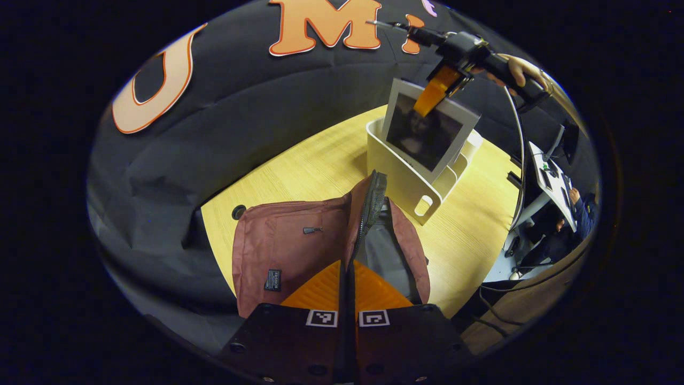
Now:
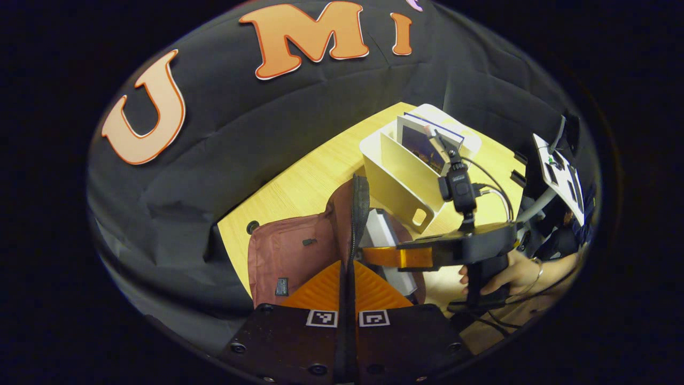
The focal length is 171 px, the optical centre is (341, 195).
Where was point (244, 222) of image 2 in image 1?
[230, 206]
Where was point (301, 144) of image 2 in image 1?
[300, 128]
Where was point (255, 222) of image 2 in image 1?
[242, 207]
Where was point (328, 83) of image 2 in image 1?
[336, 69]
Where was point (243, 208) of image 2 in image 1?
[231, 192]
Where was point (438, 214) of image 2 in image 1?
[442, 204]
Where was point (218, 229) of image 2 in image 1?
[201, 213]
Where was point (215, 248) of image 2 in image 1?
[196, 235]
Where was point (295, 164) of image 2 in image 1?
[290, 149]
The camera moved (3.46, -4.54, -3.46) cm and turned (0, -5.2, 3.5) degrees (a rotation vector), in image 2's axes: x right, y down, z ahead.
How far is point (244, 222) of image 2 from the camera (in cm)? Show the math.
Match in image 1: (230, 206)
Lens distortion: too large to triangulate
Depth by eye ≈ 53.7 cm
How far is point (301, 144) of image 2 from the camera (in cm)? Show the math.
Match in image 1: (300, 128)
Lens distortion: too large to triangulate
Depth by eye ≈ 58.4 cm
